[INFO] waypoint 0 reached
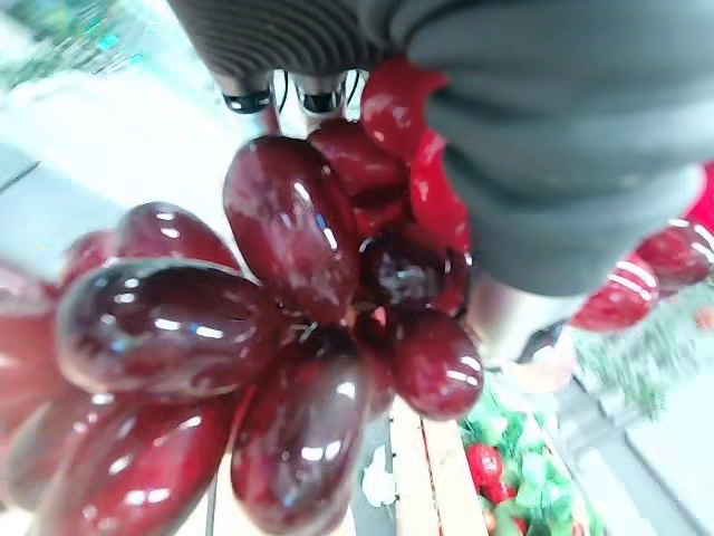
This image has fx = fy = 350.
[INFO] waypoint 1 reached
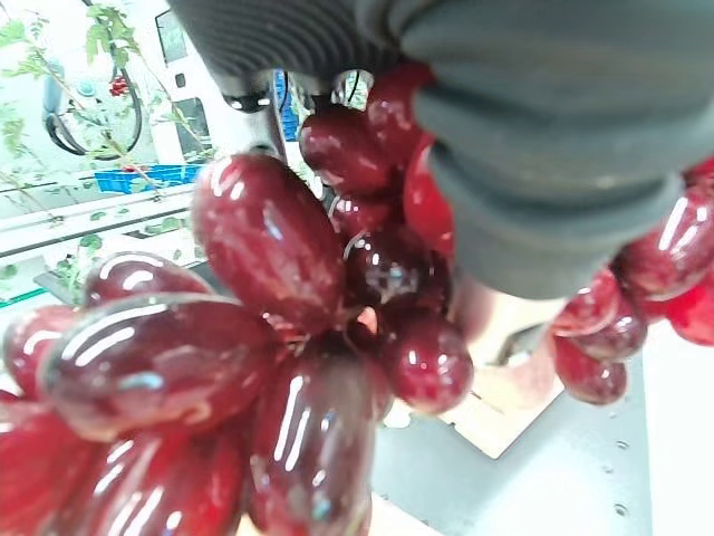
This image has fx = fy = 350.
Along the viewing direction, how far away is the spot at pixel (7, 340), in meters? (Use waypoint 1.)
0.069 m
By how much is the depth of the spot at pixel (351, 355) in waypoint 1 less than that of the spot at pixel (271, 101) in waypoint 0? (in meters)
0.031 m
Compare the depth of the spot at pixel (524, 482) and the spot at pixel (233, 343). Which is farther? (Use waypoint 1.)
The spot at pixel (524, 482)
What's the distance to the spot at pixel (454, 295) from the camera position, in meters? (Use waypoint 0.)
0.087 m
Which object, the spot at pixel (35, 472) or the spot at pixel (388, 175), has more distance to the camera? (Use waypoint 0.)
The spot at pixel (388, 175)
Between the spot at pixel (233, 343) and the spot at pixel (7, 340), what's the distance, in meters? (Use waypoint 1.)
0.049 m
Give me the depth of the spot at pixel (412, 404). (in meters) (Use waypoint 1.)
0.075 m
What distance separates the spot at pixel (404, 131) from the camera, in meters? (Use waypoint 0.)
0.077 m
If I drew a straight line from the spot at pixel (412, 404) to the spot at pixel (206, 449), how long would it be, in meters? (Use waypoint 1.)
0.040 m
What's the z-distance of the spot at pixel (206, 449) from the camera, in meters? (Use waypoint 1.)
0.061 m
